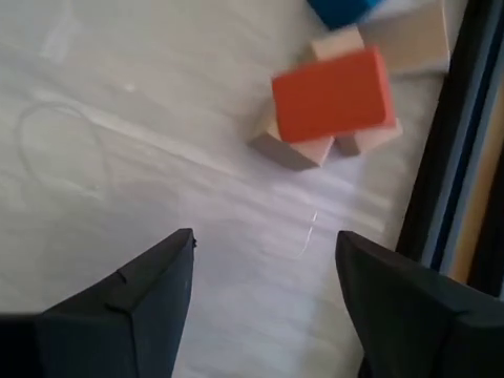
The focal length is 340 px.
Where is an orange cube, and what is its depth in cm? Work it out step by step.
Pixel: (332, 95)
Edge pixels: (277, 109), (389, 84)
Apparent size = sqrt((389 - 277)**2 + (109 - 84)**2) = 115 px
True size ~ 4.6 cm
Depth = focal length * true size / apparent size = 340 * 4.6 / 115 = 13.6 cm
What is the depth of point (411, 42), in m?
0.187
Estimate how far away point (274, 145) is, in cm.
16.2
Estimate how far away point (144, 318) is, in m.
0.061
